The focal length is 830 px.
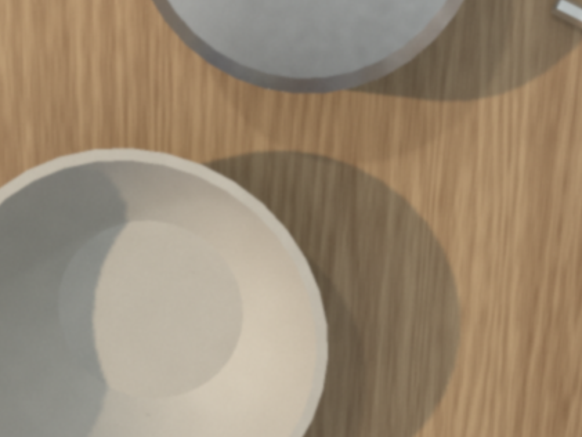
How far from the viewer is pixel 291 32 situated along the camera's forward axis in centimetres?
19.5

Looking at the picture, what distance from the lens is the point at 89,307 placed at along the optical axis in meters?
0.25

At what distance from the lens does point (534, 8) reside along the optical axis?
0.737 ft

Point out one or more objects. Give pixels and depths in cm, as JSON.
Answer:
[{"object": "bowl", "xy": [130, 336], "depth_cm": 24.7}]

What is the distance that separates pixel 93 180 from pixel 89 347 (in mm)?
56

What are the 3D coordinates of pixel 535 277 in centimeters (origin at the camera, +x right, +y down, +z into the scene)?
(7.1, 1.7, 24.2)

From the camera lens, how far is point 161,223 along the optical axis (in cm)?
23.9

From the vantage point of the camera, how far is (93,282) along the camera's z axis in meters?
0.24

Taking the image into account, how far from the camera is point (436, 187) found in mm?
237

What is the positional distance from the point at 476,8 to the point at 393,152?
0.04 m

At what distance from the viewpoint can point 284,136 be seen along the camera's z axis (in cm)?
23.6

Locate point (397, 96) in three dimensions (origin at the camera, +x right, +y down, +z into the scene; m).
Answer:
(0.030, -0.034, 0.232)

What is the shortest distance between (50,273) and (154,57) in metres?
0.07

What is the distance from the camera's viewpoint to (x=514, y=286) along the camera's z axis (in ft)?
0.80
